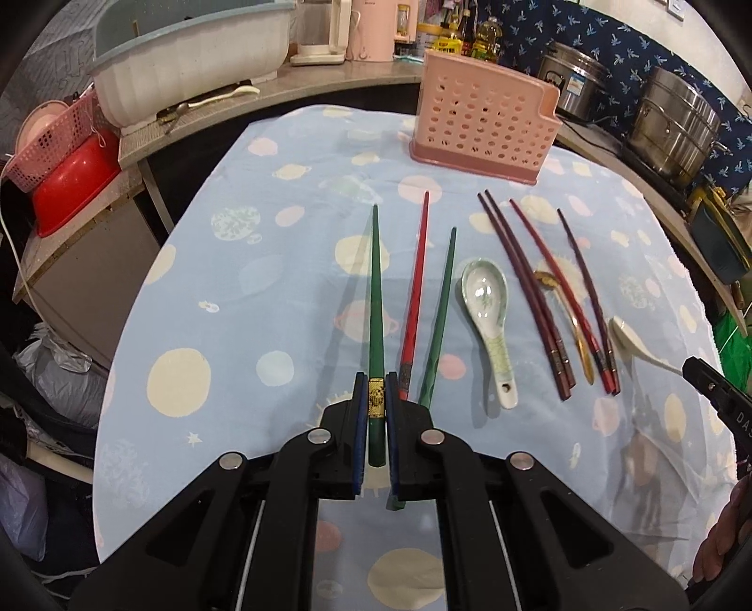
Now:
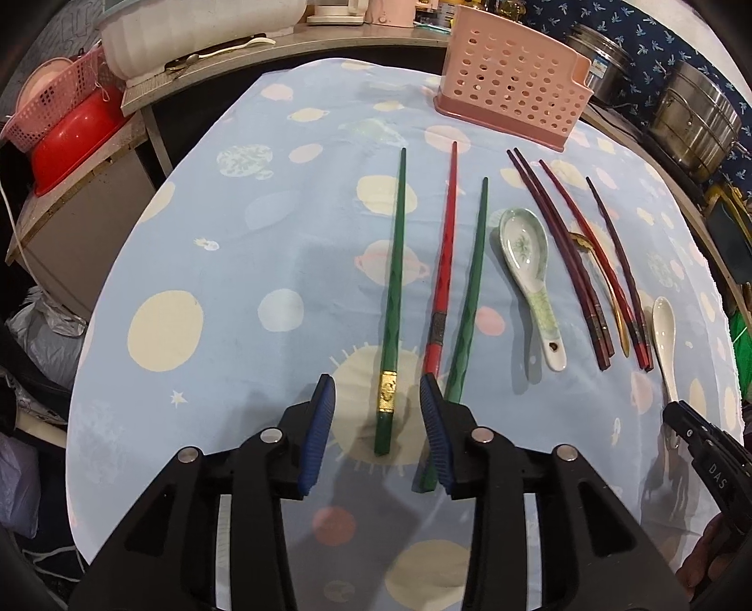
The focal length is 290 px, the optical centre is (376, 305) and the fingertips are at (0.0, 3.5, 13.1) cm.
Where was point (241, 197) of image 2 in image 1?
[234, 261]
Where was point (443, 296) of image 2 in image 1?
[409, 349]
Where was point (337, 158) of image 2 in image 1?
[317, 221]
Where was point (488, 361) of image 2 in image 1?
[450, 401]
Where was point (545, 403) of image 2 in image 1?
[504, 433]
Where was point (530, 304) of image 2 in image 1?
[488, 350]
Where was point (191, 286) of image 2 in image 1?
[198, 345]
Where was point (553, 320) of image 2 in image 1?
[508, 363]
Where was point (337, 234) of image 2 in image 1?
[318, 297]
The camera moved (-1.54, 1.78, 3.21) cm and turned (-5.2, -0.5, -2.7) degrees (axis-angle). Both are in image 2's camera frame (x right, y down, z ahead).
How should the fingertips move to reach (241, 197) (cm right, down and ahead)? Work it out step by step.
Match in image 1: (234, 261)
Lens distortion: too large to triangulate
Depth ≈ 19.0 cm
Right of the camera ≈ -10.1 cm
Down from the camera ≈ -8.1 cm
Offset = (right, down, depth) - fingertips = (-10.1, -8.1, 19.0) - (0.0, 3.5, 13.1) = (-10.1, -11.6, 5.9) cm
Between the fingers? no
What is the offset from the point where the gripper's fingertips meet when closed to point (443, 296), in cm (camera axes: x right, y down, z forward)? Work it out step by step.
Match in image 1: (409, 349)
Lens distortion: small
Corrected for the turn = (409, 349) rotated by (5.2, 0.5, 2.7) degrees = (410, 324)
Parallax in x = 410 - 443 = -33 px
Pixels from centre = 410 - 376 = 34 px
Depth = (focal length * move right - pixels from centre * move ahead) / parallax = (290 * (-1.54) - 34 * 3.21) / (-33) = (-446.6 - 109.14) / (-33) = -555.74 / (-33) = 16.8 cm
Right of the camera = (x - centre x) * depth / focal length = (443 - 376) * 16.8 / 290 = 3.9 cm
Down from the camera = (y - centre y) * depth / focal length = (296 - 305) * 16.8 / 290 = -0.5 cm
Offset = (right, down, depth) - fingertips = (3.9, -0.5, 16.8) - (0.0, 3.5, 13.1) = (3.9, -4.0, 3.7) cm
Between the fingers? no
